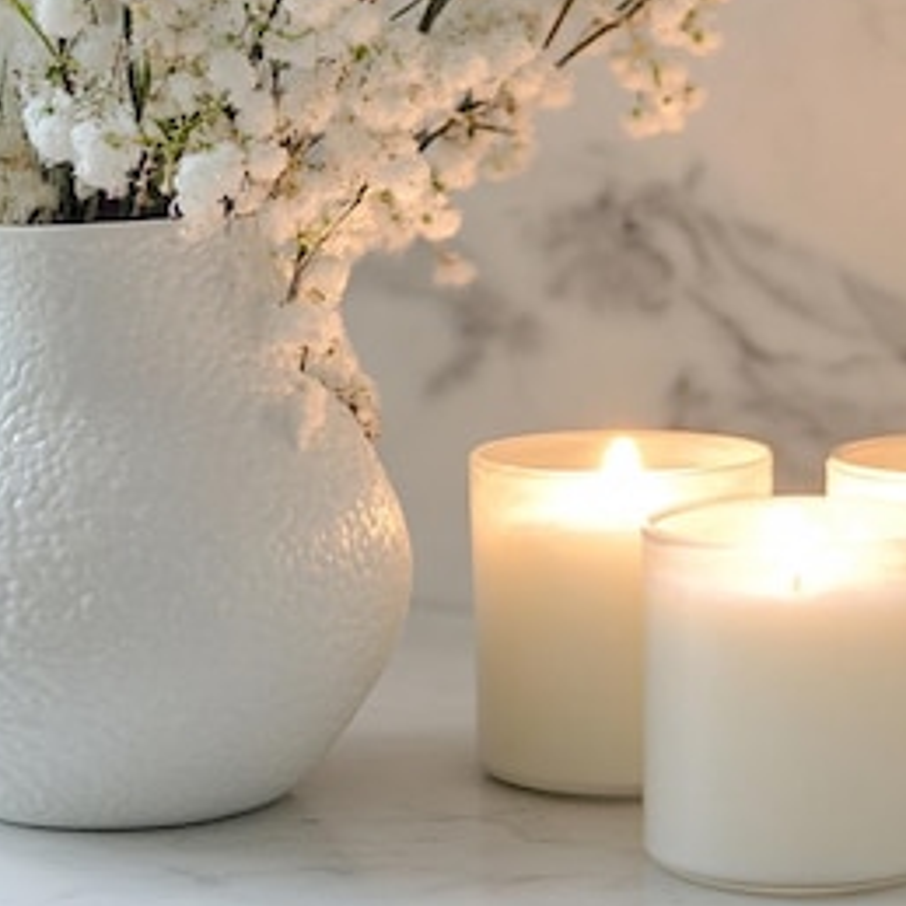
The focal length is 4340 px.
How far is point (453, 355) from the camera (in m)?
1.409
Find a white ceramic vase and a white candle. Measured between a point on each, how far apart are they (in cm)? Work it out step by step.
White ceramic vase: pixel (117, 536), depth ≈ 112.4 cm
White candle: pixel (799, 694), depth ≈ 108.6 cm
Difference in the image plane ≈ 17.9 cm
Depth difference = 112.4 - 108.6 = 3.8 cm
Straight-line distance = √(difference in the image plane² + depth difference²) = √(17.9² + 3.8²) = 18.3 cm
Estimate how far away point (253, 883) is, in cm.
110.7
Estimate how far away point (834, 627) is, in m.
1.085
